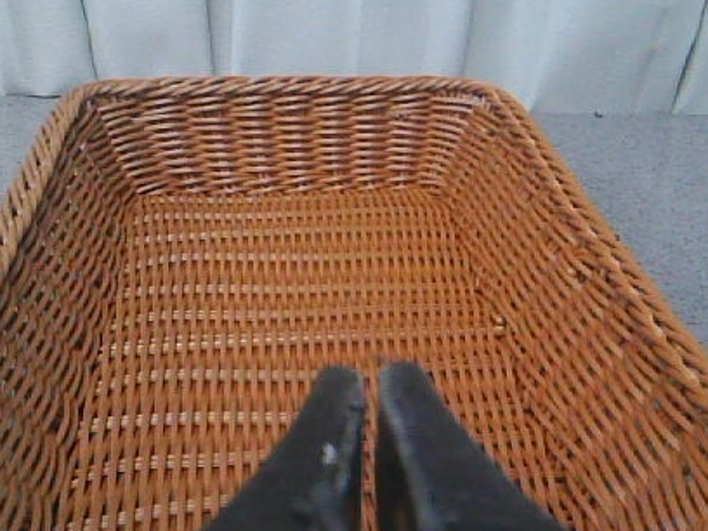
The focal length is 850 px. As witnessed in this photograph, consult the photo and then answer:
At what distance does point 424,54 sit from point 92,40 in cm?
23.4

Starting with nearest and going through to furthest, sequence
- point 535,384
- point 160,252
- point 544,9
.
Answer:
point 535,384 → point 160,252 → point 544,9

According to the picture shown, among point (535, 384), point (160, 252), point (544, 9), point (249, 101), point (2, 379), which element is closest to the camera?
point (2, 379)

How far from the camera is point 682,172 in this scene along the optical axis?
563mm

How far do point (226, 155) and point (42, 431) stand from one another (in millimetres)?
215

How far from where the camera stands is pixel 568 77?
62.2 cm

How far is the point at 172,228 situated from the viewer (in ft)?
1.431

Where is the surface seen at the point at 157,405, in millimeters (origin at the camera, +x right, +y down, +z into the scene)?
(-74, 52, 326)

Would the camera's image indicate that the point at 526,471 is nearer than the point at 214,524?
No

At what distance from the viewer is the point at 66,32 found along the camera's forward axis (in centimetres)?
58.4

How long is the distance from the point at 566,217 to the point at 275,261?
0.141 meters

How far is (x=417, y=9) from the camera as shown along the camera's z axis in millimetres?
596

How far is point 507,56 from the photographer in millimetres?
635

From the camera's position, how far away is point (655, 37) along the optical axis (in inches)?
23.73

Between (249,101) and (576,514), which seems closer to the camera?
(576,514)

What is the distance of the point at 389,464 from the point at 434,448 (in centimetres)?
1.0

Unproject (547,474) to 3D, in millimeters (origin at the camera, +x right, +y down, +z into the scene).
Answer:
(67, 73, 302)

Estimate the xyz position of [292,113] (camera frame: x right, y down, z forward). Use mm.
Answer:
(-34, -85, 474)

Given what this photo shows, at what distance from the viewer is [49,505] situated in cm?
28.2

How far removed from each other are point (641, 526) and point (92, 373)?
0.207 metres

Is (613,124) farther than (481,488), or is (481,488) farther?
(613,124)

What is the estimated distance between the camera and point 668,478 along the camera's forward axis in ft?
0.865
